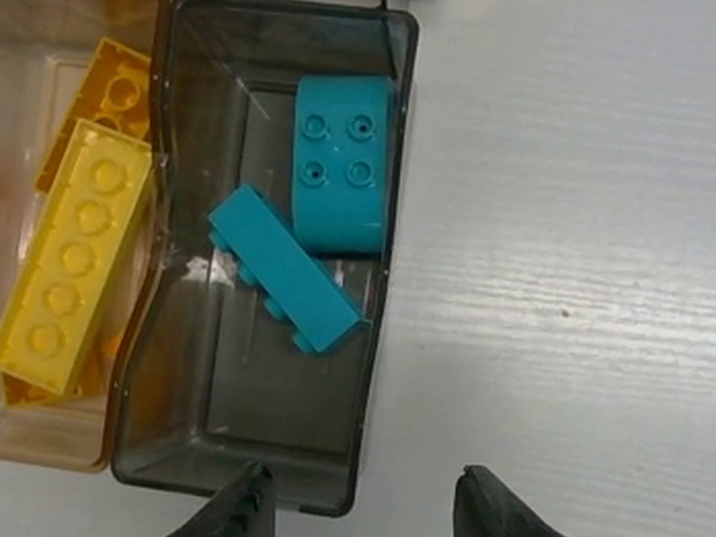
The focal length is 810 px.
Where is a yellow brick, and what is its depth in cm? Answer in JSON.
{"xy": [42, 343], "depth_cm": 29.1}
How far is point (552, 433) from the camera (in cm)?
30.8
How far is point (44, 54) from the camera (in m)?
0.322
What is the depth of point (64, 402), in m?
0.304
